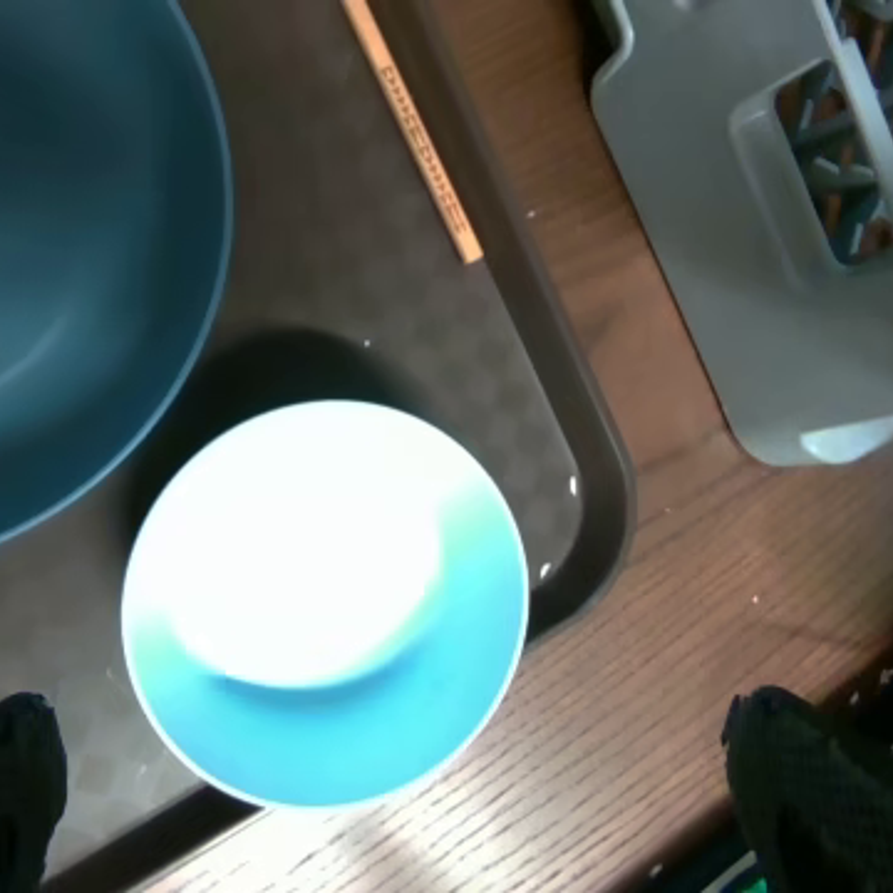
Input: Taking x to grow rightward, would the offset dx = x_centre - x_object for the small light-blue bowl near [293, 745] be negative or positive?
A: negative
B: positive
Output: B
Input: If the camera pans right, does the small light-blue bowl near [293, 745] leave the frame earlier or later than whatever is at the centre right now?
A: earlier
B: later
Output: A
